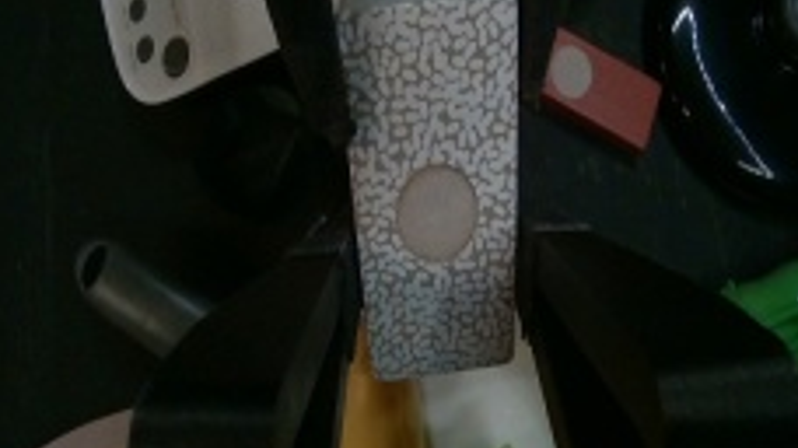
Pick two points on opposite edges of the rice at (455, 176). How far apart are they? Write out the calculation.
Real size ≈ 3.6 cm
Endpoints: (351, 176), (516, 176)
Size in the image = 516 − 351 = 165 px
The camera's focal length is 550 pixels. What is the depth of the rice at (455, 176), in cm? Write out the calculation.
Depth = focal length × real size / size in the image = 550 × 3.6 / 165 = 12.0 cm
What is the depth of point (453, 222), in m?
0.12
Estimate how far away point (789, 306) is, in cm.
20.1
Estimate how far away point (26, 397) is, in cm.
22.2
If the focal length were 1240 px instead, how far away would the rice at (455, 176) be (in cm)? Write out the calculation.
Depth = focal length × real size / size in the image = 1240 × 3.6 / 165 = 27.1 cm
